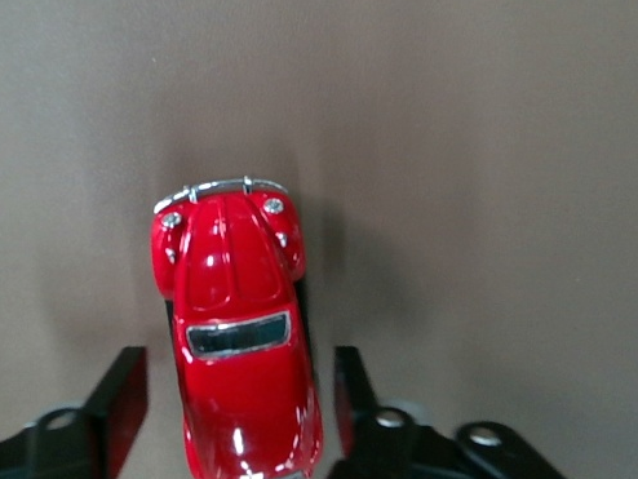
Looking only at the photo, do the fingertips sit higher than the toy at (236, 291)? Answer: No.
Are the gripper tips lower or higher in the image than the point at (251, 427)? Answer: In the image, the gripper tips appear higher than the point at (251, 427).
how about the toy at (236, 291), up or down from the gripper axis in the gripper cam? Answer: In the picture, up.
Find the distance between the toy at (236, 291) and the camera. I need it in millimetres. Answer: Looks like 138 mm.
